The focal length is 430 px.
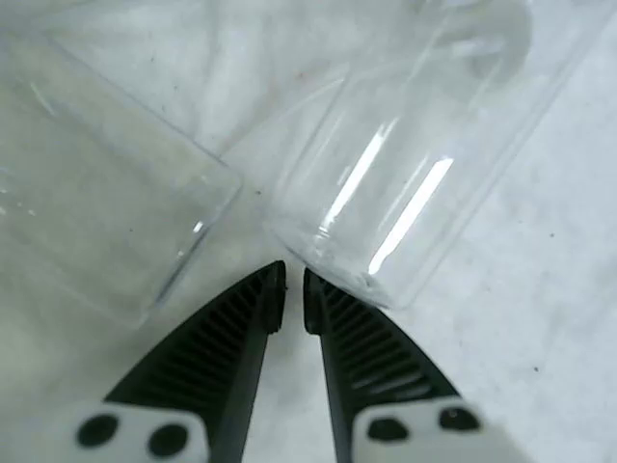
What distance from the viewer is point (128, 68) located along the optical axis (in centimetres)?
13.6

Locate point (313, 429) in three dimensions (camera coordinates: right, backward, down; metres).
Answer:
(-0.001, -0.139, 0.063)

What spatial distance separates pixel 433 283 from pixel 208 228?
7.5cm

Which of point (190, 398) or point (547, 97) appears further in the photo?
point (547, 97)

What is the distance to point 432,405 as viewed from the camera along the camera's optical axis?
8.3 cm

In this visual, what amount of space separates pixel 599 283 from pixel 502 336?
42 millimetres

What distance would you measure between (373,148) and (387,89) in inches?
0.83

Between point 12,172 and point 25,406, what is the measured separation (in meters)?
0.070

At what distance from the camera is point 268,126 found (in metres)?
0.142

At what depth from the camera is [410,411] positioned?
3.21 inches

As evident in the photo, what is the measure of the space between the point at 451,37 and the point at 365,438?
0.444 ft

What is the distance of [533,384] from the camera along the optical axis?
0.147 m

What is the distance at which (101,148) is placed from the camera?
13.3 cm

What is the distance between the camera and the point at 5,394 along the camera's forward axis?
0.125 metres

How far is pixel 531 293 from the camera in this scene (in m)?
0.149

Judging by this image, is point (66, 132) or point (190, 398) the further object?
point (66, 132)

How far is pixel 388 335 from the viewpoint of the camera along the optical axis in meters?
0.105

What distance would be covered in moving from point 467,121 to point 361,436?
0.114 metres

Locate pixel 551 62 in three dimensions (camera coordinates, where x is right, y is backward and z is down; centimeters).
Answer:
(8.5, -15.8, -6.2)

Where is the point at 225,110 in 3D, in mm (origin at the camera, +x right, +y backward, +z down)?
(-30, -141, -39)
